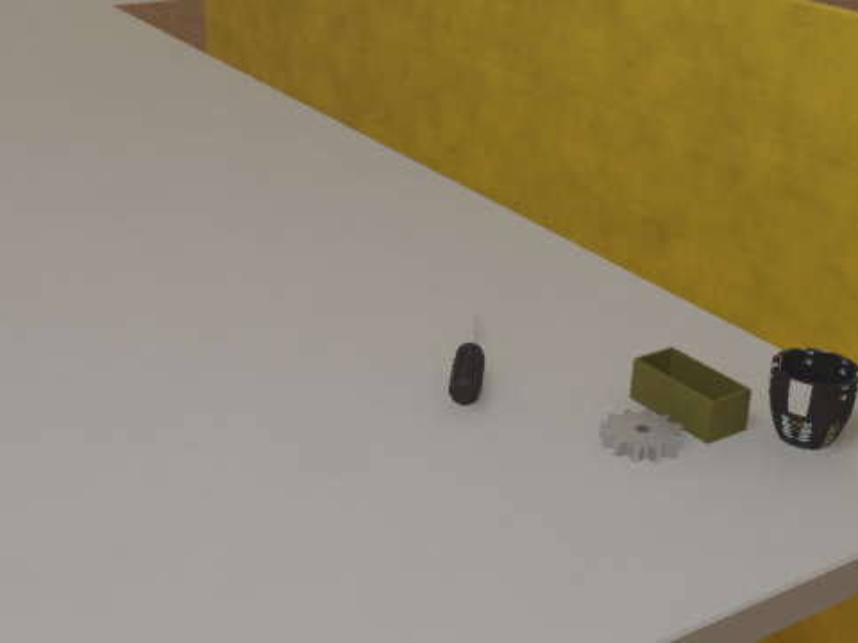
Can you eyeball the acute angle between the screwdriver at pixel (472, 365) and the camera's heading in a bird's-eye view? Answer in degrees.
5
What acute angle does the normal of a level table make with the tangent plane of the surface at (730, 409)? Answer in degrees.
0
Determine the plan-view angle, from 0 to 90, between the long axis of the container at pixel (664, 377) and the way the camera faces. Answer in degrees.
34
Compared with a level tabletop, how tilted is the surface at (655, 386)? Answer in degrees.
90
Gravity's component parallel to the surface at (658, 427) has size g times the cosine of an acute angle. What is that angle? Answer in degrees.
90
